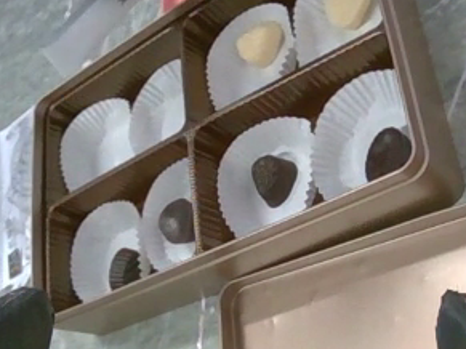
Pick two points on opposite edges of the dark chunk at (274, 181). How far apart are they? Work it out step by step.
Actual span ≈ 3.5 cm
Edges: (274, 156), (274, 207)
Span in the image = 207 - 156 = 51 px
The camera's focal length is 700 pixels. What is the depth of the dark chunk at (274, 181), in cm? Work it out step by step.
Depth = focal length * actual span / span in the image = 700 * 3.5 / 51 = 48.0 cm
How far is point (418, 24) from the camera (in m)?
0.44
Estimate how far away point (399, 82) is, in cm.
38.1
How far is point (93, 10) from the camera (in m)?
0.45
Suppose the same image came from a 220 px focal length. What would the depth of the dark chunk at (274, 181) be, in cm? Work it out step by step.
Depth = focal length * actual span / span in the image = 220 * 3.5 / 51 = 15.1 cm
